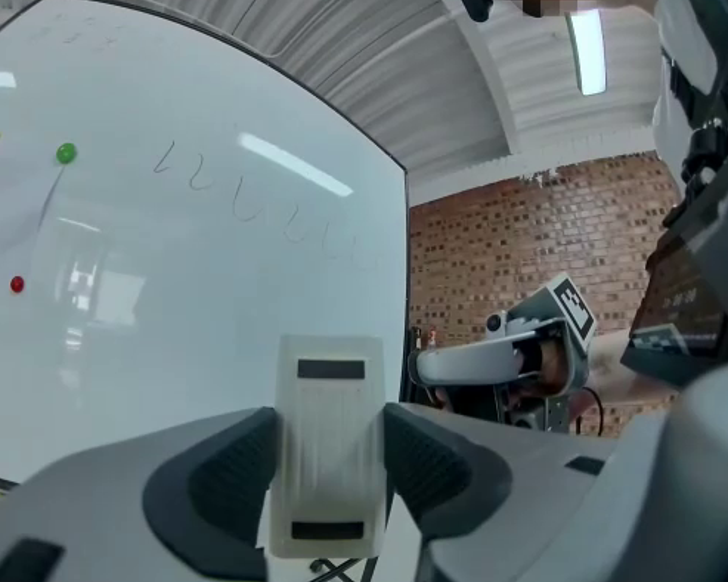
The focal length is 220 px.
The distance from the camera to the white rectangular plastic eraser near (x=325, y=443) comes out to eighty-four millimetres.
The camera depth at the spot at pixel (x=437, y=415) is seventy-eight millimetres.
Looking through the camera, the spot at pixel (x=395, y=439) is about eighty-one millimetres away.
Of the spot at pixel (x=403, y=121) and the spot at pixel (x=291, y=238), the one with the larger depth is the spot at pixel (x=403, y=121).
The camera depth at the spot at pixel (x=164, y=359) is two hundred fifteen millimetres.
